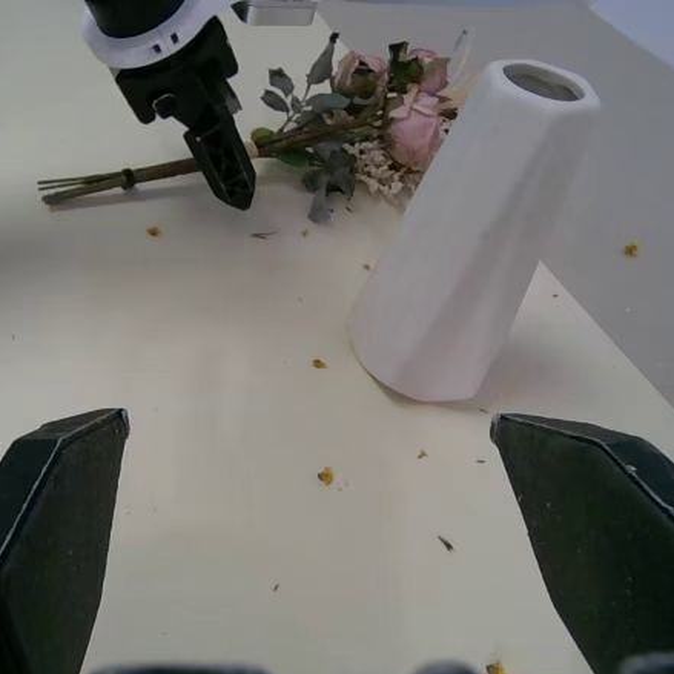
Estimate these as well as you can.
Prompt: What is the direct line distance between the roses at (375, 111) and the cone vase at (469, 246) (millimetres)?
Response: about 206 millimeters

